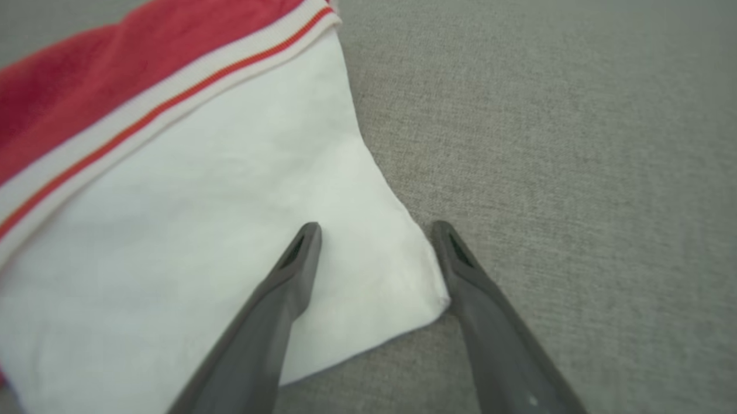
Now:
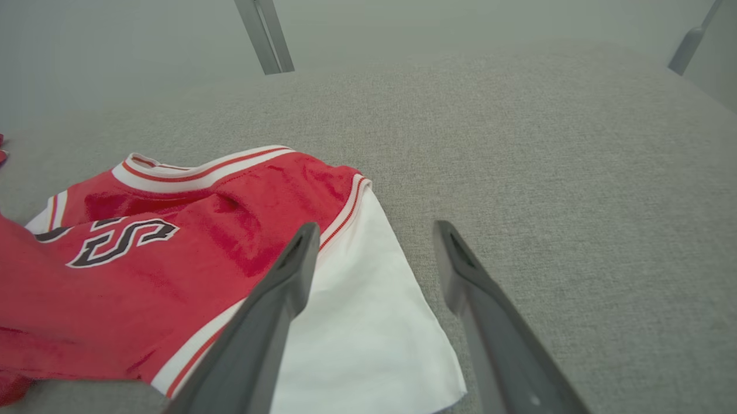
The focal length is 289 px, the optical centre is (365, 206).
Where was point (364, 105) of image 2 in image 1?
[562, 84]
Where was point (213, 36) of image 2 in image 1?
out of view
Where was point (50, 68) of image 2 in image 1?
out of view
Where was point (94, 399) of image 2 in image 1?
out of view
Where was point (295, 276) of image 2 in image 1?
on the gripper
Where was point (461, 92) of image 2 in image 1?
out of view
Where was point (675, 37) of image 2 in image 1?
out of view
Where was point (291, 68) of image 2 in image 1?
out of view
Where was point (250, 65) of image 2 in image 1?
out of view
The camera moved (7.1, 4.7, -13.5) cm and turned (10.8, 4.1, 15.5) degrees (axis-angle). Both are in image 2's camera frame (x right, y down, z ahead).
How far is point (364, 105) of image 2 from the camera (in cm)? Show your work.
Same point in image 1: (562, 84)
Lens distortion: small
Without the rotation = (562, 84) rotated by (-10.8, -4.1, -15.5) degrees = (493, 108)
Parallax in x = 493 - 364 = 129 px
Pixels from centre = 493 - 365 = 128 px
Depth = (focal length * move right - pixels from centre * move ahead) / parallax = (289 * 7.1 - 128 * (-13.5)) / 129 = (2051.9 - (-1728)) / 129 = 3779.9 / 129 = 29.3 cm
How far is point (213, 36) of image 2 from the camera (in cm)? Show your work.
Same point in image 1: out of view, so can't triangulate
Depth: about 63.3 cm
